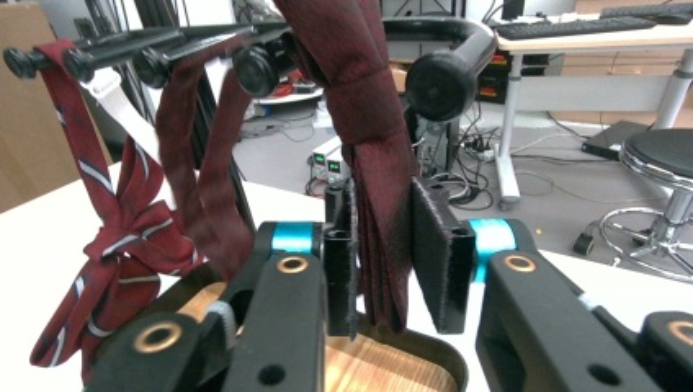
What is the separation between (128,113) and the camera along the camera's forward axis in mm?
178

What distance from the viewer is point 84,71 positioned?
126mm

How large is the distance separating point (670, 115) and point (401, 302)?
5.966 ft

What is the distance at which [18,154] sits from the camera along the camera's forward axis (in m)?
1.396

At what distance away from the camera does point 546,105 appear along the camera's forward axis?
1569 mm

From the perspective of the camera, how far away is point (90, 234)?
37.2 cm

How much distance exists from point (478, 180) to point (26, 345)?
1.636 metres

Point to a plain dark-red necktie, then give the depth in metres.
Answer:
(373, 154), 0.090 metres

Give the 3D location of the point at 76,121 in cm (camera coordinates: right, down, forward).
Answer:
(-13.1, -3.6, 17.1)

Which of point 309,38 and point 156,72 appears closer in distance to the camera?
point 309,38

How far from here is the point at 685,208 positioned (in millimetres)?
944

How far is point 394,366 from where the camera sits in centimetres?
20.5

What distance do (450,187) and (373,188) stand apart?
1.588m

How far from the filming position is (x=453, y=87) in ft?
0.212

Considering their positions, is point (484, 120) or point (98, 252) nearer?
point (98, 252)

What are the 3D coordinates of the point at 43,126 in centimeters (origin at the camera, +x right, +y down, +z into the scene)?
(-125.7, -28.5, 146.1)

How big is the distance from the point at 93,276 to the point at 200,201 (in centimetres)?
10.4

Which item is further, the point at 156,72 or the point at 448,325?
the point at 156,72
